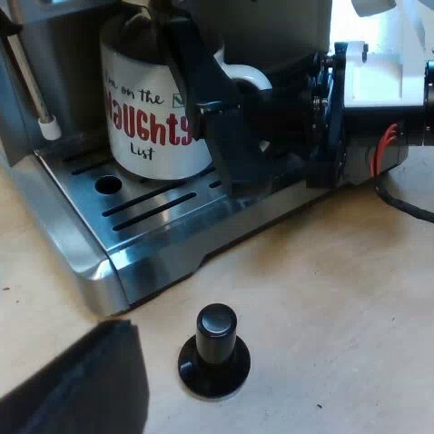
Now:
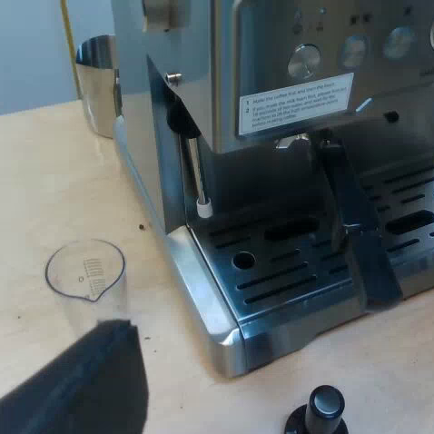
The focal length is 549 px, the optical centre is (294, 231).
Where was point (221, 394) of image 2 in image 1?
hidden
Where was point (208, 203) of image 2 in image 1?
[53, 121]
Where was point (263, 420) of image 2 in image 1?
[154, 357]
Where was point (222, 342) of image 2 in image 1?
[91, 277]
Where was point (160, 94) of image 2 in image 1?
out of view
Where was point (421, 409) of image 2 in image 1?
[325, 318]
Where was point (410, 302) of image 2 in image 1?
[306, 213]
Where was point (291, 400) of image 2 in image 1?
[184, 331]
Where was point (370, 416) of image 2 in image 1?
[273, 333]
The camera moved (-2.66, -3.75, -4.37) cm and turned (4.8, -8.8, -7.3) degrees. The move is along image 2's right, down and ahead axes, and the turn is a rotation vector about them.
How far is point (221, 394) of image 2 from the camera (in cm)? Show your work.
Same point in image 1: hidden, so can't triangulate
Depth ≈ 44.7 cm
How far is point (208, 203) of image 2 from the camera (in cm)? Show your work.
Same point in image 1: (53, 121)
Lens distortion: small
Without the rotation = (53, 121) rotated by (-4.8, 8.8, 7.3) degrees = (162, 150)
Parallax in y = 150 − 203 = -53 px
Pixels from centre = 150 − 231 = -81 px
Depth = (focal length × move down − pixels from centre × move ahead) / parallax = (549 × (-3.75) − (-81) × (-4.37)) / (-53) = (-2058.75 − 353.97) / (-53) = -2412.72 / (-53) = 45.5 cm
